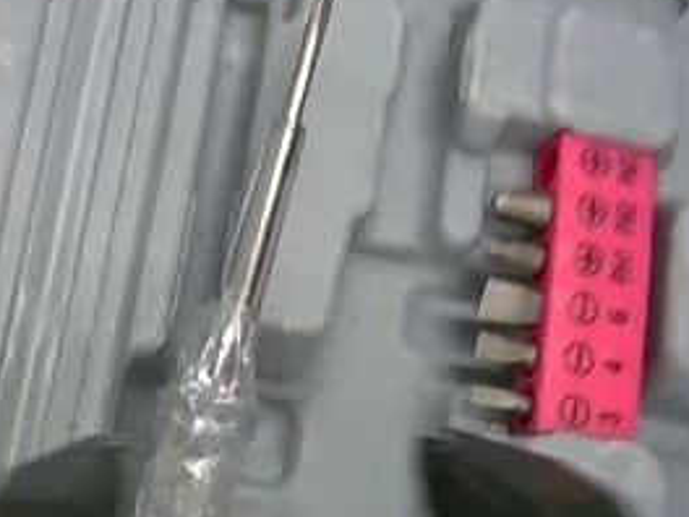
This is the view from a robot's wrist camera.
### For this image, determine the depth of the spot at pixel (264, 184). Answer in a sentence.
Measured from the camera, the spot at pixel (264, 184) is 14.8 centimetres away.

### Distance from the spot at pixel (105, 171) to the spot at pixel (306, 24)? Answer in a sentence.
The distance separating the spot at pixel (306, 24) and the spot at pixel (105, 171) is roughly 3.9 centimetres.

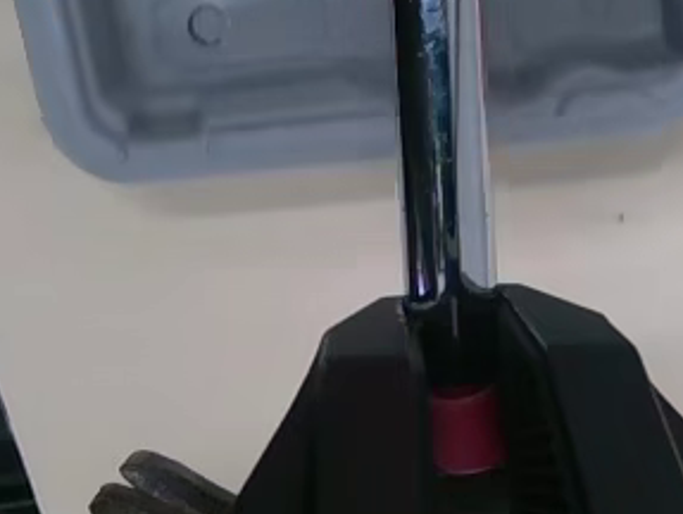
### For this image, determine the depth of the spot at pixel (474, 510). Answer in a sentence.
Measured from the camera, the spot at pixel (474, 510) is 9.6 centimetres away.

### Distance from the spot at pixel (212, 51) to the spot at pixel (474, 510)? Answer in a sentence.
The distance separating the spot at pixel (474, 510) and the spot at pixel (212, 51) is roughly 10.6 centimetres.

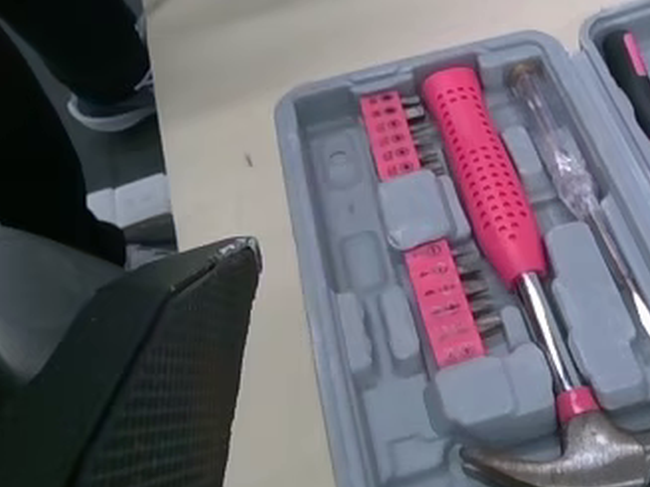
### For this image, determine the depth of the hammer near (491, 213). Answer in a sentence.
Measured from the camera, the hammer near (491, 213) is 26.8 centimetres away.

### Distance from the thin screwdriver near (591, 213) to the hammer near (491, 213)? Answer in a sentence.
The distance separating the hammer near (491, 213) and the thin screwdriver near (591, 213) is roughly 3.5 centimetres.

